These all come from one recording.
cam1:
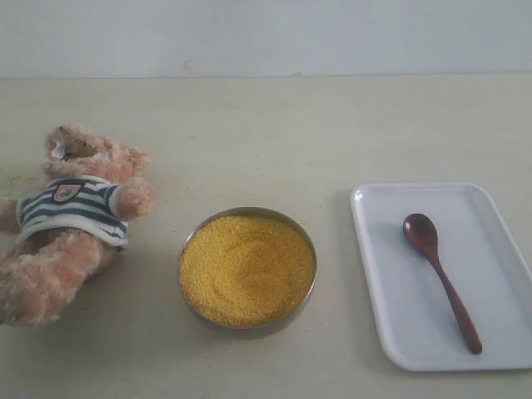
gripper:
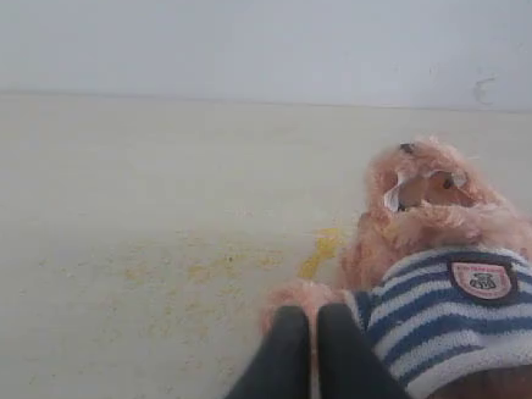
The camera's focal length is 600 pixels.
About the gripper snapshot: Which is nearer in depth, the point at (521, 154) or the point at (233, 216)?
The point at (233, 216).
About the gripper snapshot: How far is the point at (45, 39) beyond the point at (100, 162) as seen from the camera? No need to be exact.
96 mm.
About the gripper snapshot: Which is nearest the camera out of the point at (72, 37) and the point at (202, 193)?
The point at (202, 193).
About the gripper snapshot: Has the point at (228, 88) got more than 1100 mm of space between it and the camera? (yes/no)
No.
